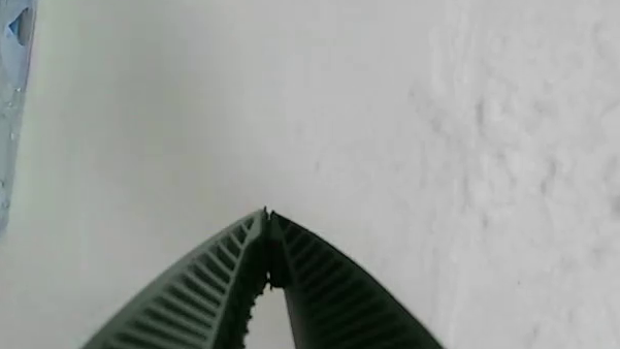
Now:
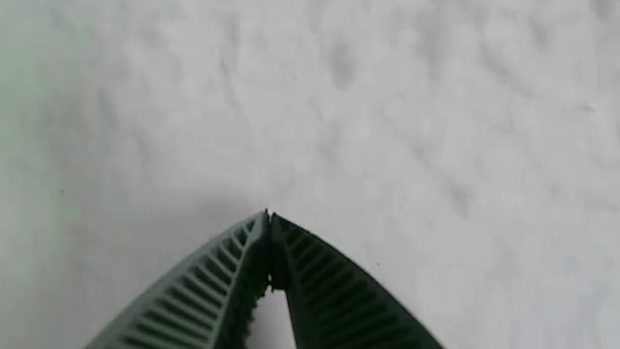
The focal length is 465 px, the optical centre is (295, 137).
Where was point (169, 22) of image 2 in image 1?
[509, 150]
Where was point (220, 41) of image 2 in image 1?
[541, 171]
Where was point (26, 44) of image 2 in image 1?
[412, 138]
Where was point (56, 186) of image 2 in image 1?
[425, 226]
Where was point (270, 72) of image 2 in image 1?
[570, 199]
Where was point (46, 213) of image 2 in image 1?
[418, 239]
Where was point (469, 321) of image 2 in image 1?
out of view
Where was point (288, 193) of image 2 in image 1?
[567, 269]
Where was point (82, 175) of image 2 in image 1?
[441, 224]
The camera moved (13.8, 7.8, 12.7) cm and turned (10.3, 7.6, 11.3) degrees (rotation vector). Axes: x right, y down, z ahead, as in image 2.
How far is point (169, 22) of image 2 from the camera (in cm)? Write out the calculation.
In image 1: (509, 150)
Lens distortion: small
Corrected for the turn = (509, 150) rotated by (-10.3, -7.6, -11.3) degrees = (447, 197)
Shift in x = 447 - 169 = 278 px
Pixels from centre = 447 - 295 = 152 px
Depth = (focal length * move right - pixels from centre * move ahead) / shift = (465 * 13.8 - 152 * 12.7) / 278 = (6417 - 1930.4) / 278 = 4486.6 / 278 = 16.1 cm
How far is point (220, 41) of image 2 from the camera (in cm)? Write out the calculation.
In image 1: (541, 171)
Lens distortion: small
Corrected for the turn = (541, 171) rotated by (-10.3, -7.6, -11.3) degrees = (481, 210)
Shift in x = 481 - 220 = 261 px
Pixels from centre = 481 - 295 = 186 px
Depth = (focal length * move right - pixels from centre * move ahead) / shift = (465 * 13.8 - 186 * 12.7) / 261 = (6417 - 2362.2) / 261 = 4054.8 / 261 = 15.5 cm
